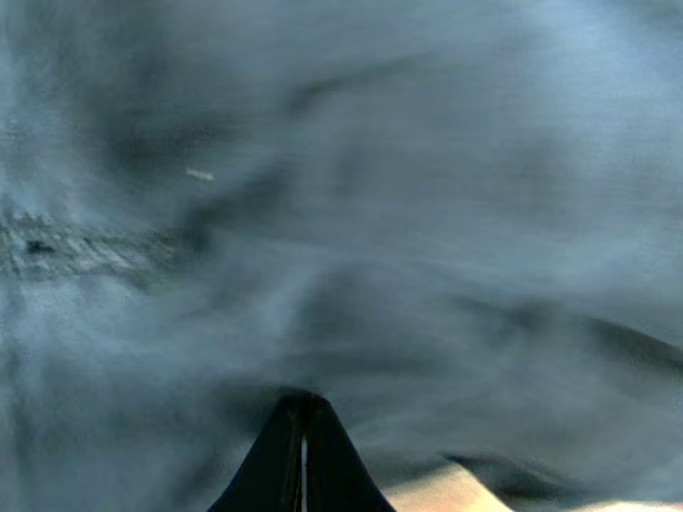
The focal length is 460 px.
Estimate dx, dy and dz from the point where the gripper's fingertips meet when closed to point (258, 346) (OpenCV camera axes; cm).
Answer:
(-1.0, -1.4, 0.4)

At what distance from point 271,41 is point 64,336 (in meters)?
0.069

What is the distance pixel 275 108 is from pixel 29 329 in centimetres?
6.4

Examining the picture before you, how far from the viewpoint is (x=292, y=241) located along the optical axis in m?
0.097

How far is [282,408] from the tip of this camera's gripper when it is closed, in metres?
0.011

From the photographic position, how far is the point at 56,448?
92 millimetres

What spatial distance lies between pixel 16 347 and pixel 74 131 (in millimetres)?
43

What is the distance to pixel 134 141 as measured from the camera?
0.271ft

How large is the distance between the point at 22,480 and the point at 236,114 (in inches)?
3.47

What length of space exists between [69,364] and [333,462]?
58 mm

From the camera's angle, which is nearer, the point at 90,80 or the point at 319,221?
the point at 90,80

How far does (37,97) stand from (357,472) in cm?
7.9

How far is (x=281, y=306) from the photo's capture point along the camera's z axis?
9.8 centimetres

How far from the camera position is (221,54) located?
83 millimetres

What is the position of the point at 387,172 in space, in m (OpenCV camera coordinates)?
(0.010, -0.018, 0.099)

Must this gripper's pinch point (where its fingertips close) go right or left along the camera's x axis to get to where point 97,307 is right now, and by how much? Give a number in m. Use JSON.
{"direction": "left", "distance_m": 0.041}

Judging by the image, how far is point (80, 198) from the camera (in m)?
0.081

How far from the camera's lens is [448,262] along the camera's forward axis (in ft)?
0.357

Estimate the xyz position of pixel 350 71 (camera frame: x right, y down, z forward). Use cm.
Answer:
(0.2, -3.6, 9.1)

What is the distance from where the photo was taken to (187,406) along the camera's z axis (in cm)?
9.7

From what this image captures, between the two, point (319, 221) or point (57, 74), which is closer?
point (57, 74)

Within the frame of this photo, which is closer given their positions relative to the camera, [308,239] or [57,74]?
[57,74]

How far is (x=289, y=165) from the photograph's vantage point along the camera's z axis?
0.093m

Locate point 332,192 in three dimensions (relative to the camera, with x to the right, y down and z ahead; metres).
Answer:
(-0.002, -0.013, 0.097)
